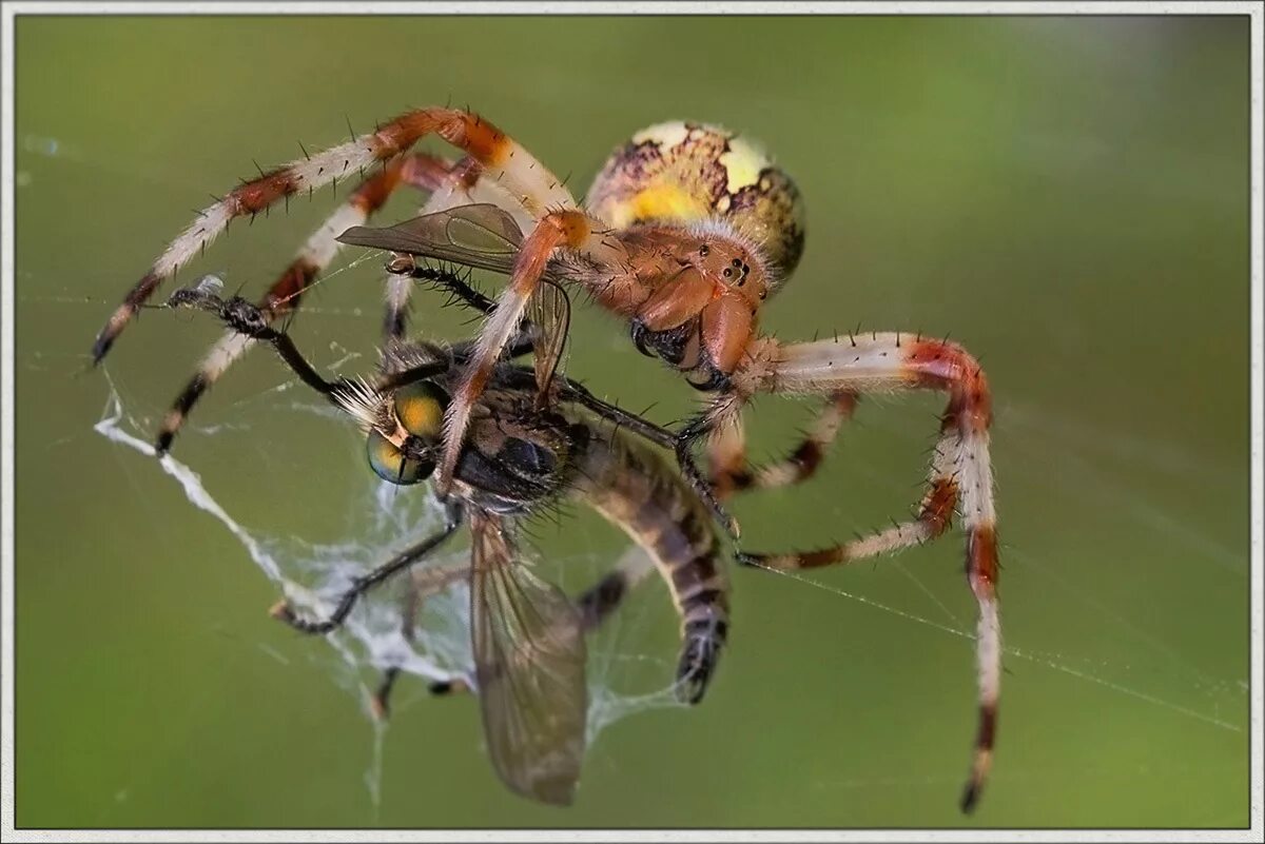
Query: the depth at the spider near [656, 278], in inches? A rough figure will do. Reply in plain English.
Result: Seen from the camera, the spider near [656, 278] lies at a depth of 2 in.
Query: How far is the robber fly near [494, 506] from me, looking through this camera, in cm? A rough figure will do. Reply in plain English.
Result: The estimated depth of the robber fly near [494, 506] from the camera is 5 cm.
